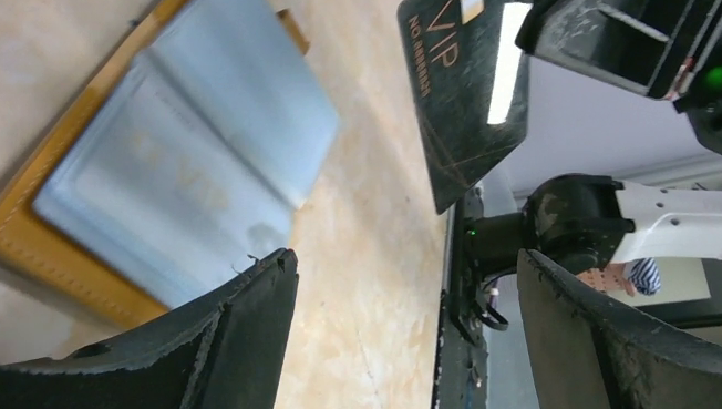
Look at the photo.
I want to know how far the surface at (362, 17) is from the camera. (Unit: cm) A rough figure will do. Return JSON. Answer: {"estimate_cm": 38}
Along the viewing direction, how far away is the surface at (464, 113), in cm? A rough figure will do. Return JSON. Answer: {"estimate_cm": 15}
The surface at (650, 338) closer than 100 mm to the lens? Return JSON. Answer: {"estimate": true}
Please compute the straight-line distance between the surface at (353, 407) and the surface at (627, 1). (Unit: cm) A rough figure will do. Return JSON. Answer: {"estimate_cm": 23}
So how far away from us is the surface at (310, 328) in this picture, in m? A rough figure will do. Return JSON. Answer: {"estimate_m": 0.24}
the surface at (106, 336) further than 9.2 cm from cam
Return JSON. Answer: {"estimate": true}
